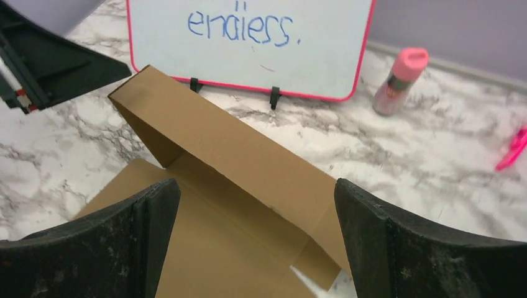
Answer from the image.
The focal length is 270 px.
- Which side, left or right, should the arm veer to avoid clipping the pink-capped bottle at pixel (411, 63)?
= left
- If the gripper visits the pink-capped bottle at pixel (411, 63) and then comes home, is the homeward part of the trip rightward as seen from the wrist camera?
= no
